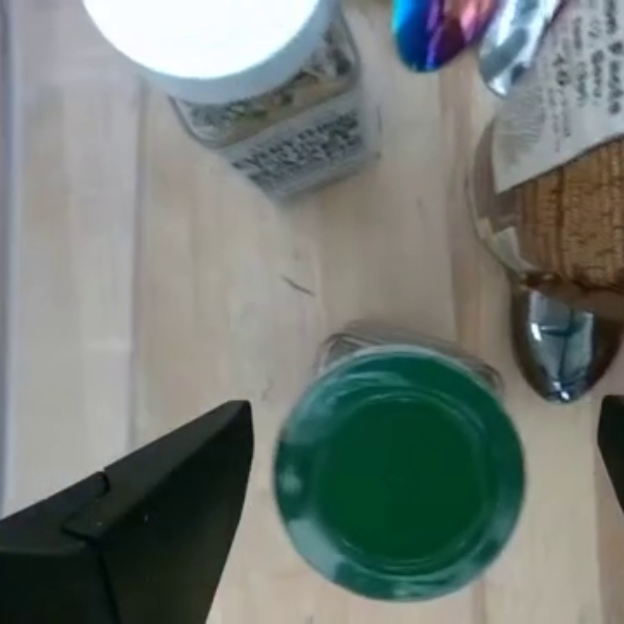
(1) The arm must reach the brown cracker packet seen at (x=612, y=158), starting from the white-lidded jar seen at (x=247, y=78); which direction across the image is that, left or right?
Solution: right
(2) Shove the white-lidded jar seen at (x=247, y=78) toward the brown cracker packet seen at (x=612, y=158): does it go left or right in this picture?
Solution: right
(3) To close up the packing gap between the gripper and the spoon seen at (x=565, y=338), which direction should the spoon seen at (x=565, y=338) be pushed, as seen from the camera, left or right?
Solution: left
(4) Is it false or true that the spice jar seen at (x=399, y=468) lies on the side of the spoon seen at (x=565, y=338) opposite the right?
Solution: true
